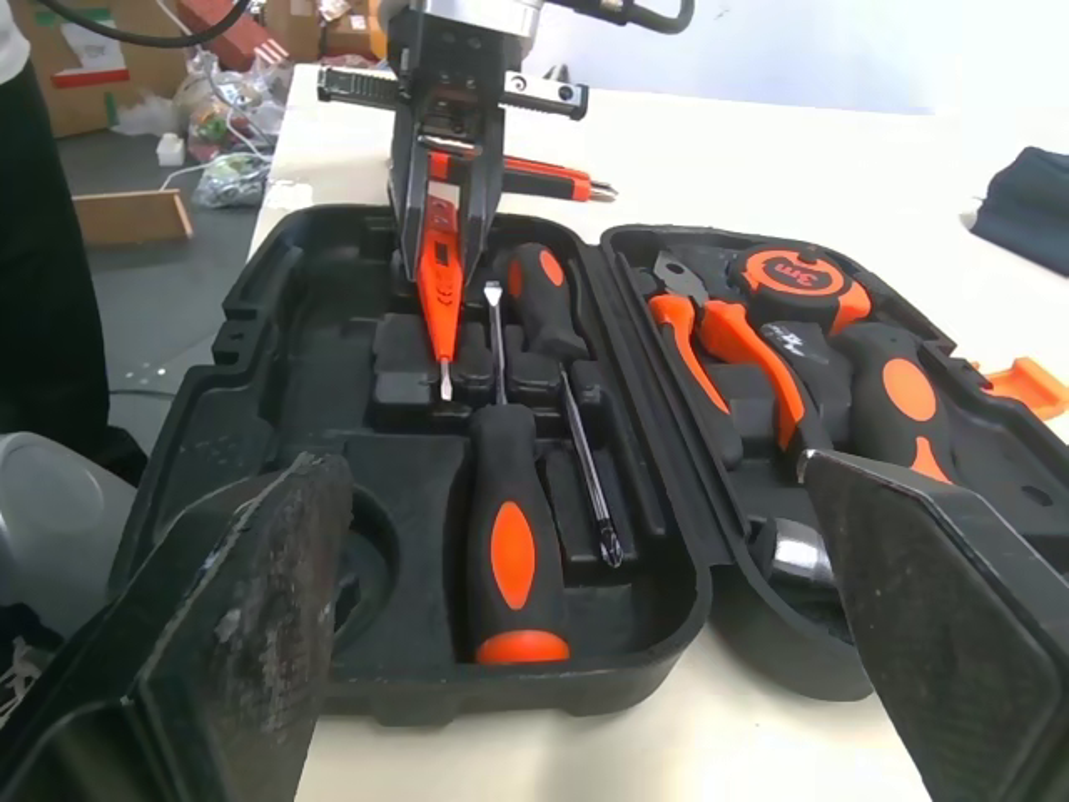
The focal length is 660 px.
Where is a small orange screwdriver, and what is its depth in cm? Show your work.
Position in the image: (440, 276)
Endpoints: (420, 298), (461, 298)
Span in the image = 461 − 420 = 41 px
Actual span ≈ 1.6 cm
Distance from the camera = focal length × actual span / span in the image = 660 × 1.6 / 41 = 25.8 cm
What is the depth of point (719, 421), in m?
0.233
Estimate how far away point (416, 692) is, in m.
0.146
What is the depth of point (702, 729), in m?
0.167
